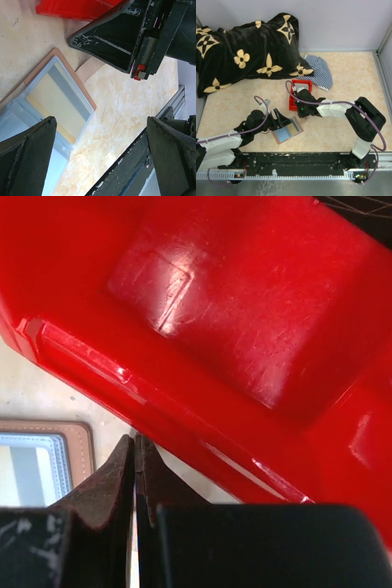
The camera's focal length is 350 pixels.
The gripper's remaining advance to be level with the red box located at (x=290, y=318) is 1.9 cm.
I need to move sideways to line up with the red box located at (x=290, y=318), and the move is 5.4 cm right.
